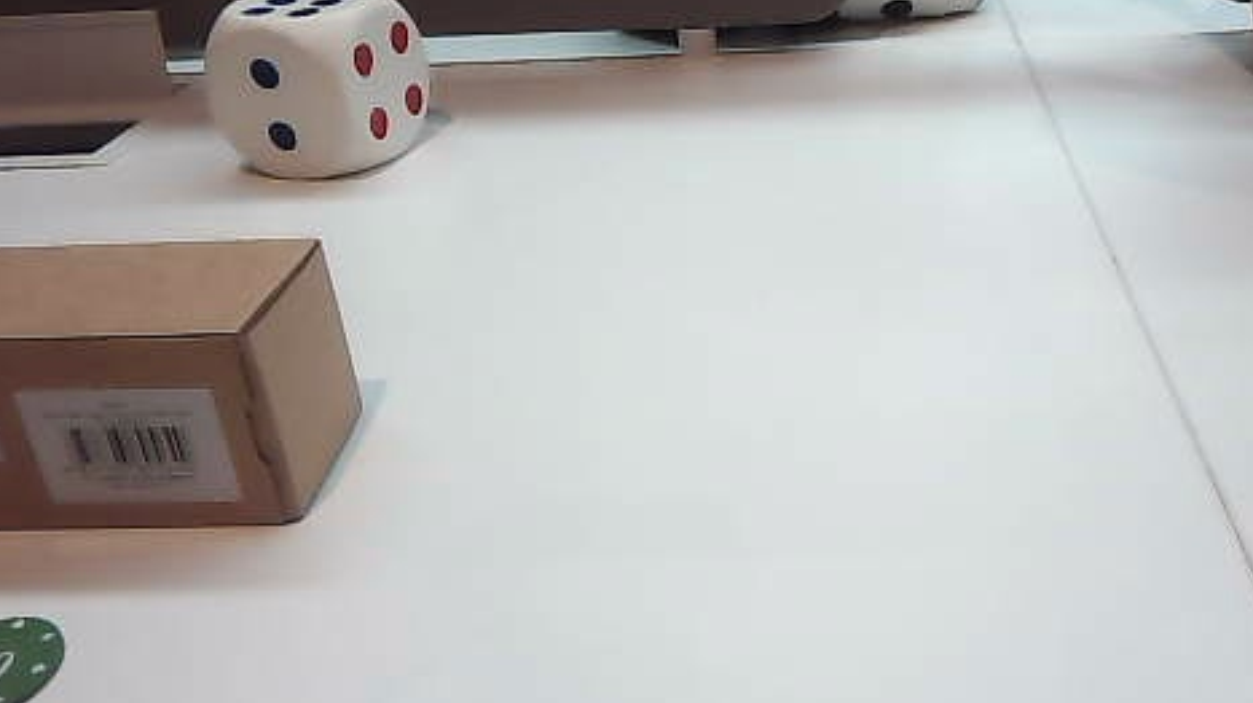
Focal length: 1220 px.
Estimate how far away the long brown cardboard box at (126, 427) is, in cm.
38.5
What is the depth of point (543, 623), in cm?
33.1
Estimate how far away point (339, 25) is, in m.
0.591
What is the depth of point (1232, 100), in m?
0.653
